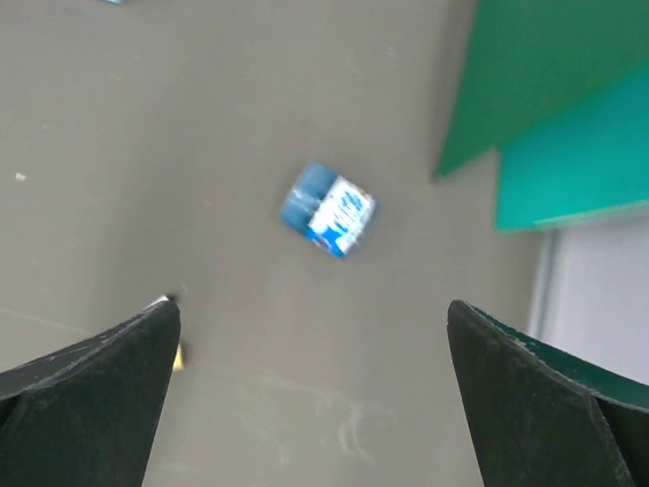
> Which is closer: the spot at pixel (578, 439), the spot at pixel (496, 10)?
spot at pixel (578, 439)
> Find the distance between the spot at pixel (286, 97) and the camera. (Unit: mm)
462
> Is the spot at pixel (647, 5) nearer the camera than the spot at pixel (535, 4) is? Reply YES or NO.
YES
